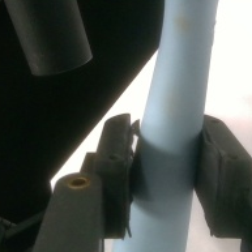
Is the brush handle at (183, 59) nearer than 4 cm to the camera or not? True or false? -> False
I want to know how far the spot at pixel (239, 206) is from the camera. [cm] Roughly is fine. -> Close to 7 cm.
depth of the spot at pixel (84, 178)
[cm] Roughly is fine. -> Roughly 7 cm from the viewpoint.
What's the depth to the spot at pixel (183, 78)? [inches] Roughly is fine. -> The camera is 3 in from the spot at pixel (183, 78).
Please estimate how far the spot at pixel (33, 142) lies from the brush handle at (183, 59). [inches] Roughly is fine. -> About 32 in apart.
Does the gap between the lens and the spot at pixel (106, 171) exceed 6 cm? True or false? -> True
